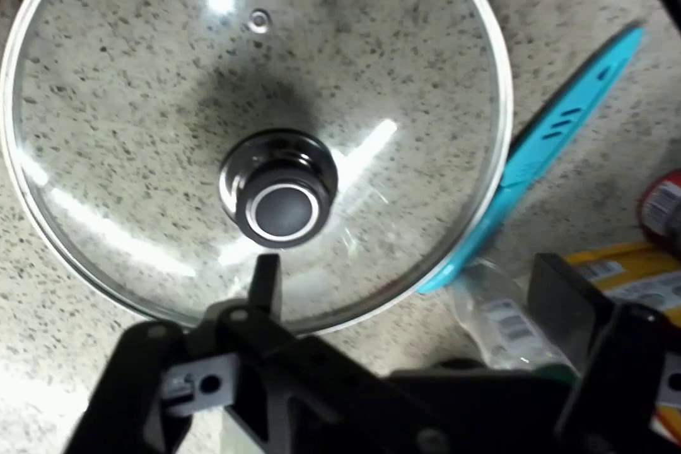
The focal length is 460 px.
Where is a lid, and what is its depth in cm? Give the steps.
Pixel: (231, 130)
Edges: (9, 166), (502, 166)
Span in the image = 502 - 9 = 493 px
True span ~ 27.2 cm
Depth = focal length * true span / span in the image = 460 * 27.2 / 493 = 25.4 cm
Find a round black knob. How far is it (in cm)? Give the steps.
Pixel: (284, 197)
Edges: (258, 243), (308, 168)
Span in the image = sqrt((308 - 258)**2 + (243 - 168)**2) = 90 px
True span ~ 4.3 cm
Depth = focal length * true span / span in the image = 460 * 4.3 / 90 = 22.0 cm
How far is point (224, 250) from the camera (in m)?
0.29
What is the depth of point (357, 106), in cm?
25.2
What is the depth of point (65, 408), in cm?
34.7
